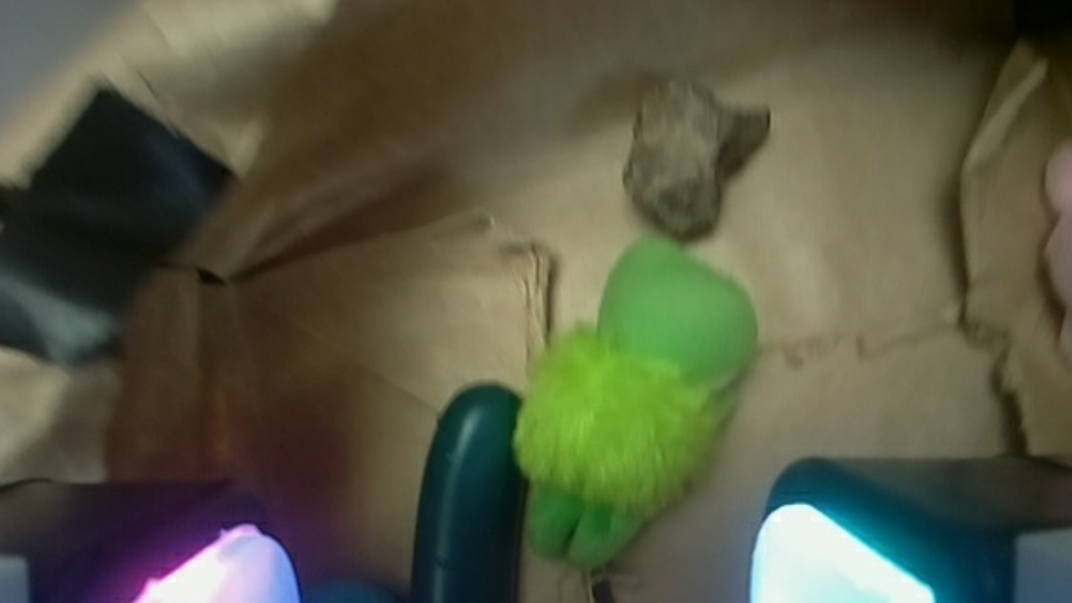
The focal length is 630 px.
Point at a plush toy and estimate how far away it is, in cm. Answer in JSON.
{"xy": [630, 397], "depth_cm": 13.4}
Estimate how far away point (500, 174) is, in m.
0.18
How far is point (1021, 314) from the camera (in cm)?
14.8
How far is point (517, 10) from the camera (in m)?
0.14
